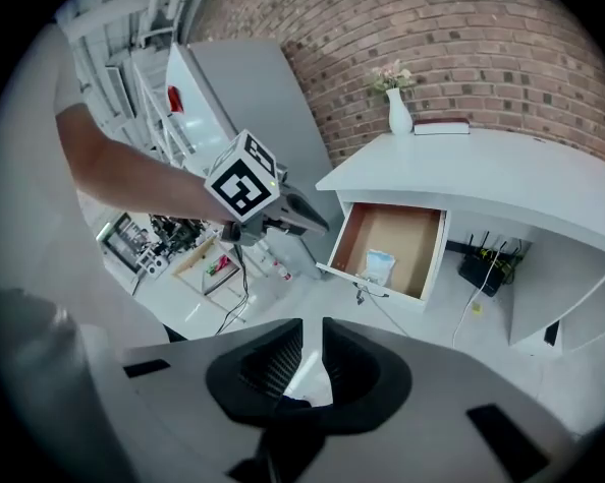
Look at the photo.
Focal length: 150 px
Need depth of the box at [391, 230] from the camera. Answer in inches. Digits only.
20.7
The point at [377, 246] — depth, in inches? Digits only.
21.5
